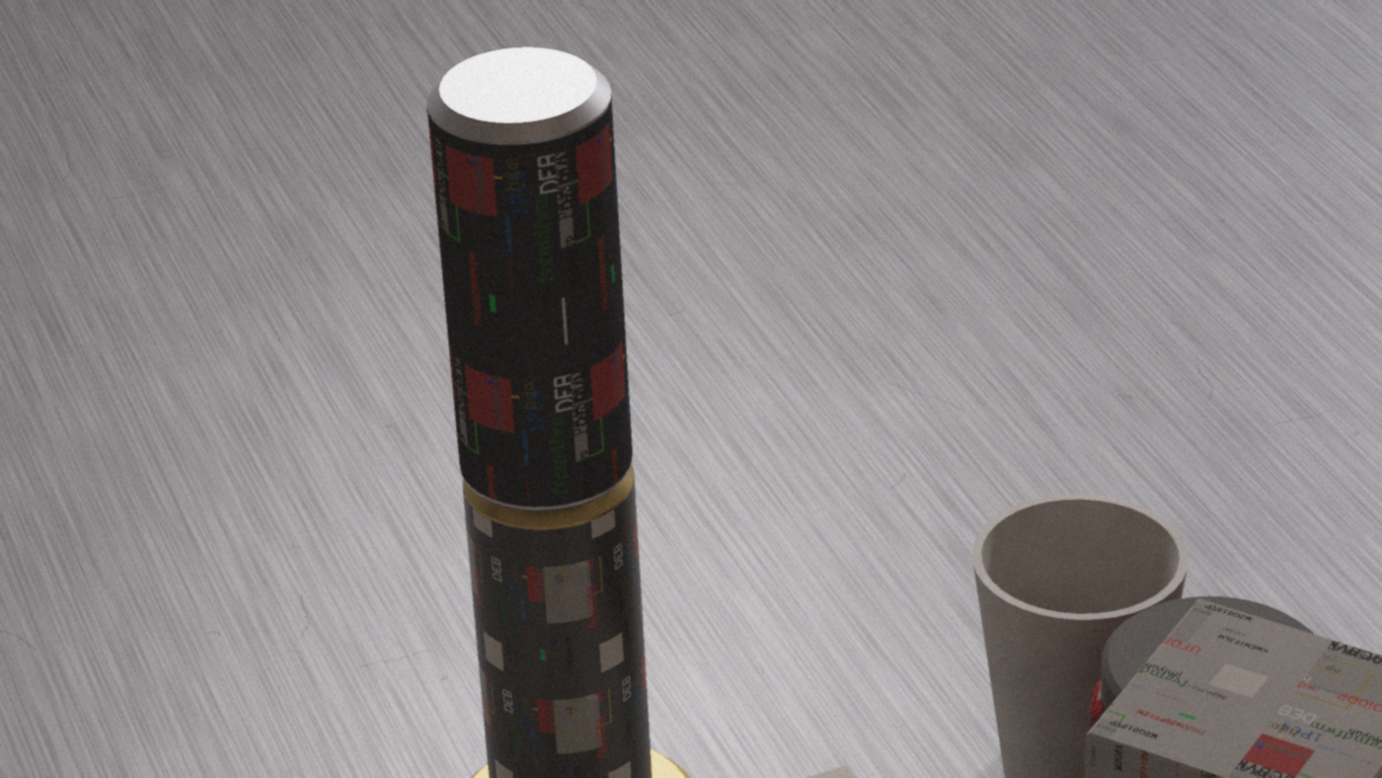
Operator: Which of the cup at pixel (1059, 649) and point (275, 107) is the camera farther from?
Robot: point (275, 107)
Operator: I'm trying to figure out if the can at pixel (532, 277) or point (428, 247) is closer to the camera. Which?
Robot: the can at pixel (532, 277)
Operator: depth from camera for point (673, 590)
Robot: 135.1 cm
